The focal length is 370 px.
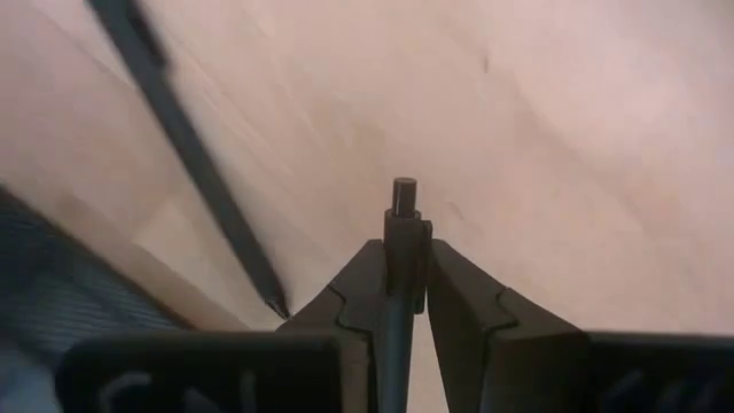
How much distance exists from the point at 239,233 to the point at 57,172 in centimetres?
7.4

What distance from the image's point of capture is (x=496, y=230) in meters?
0.16

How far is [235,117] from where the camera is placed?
0.476 ft

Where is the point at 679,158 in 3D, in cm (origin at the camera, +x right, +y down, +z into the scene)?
(13.1, -1.9, 15.4)

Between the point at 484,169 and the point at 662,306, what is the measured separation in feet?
0.34

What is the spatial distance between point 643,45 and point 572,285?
10.1 centimetres

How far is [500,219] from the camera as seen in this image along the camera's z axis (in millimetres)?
155

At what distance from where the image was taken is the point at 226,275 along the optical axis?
15.4cm

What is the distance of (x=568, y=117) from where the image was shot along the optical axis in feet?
0.49

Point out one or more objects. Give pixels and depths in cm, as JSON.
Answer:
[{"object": "dark pen", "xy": [399, 248], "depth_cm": 10.2}]

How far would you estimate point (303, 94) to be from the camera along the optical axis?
145 mm

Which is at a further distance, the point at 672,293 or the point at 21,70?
the point at 672,293

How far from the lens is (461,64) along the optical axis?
0.14 meters

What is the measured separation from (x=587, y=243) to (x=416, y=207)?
7.6cm

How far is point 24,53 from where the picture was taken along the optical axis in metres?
0.14

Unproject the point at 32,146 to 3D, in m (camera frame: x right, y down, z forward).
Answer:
(-0.129, -0.022, 0.142)

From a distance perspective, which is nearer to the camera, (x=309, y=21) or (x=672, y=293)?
(x=309, y=21)
